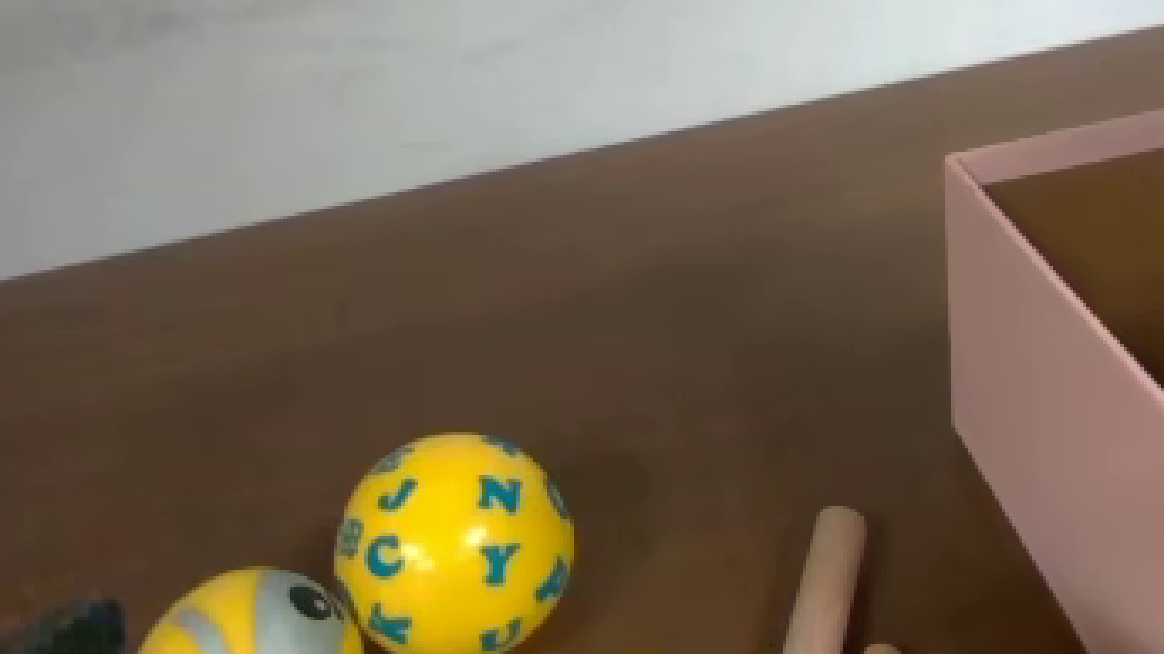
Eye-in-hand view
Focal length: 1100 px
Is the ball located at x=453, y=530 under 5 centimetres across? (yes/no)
No
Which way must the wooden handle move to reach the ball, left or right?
Left
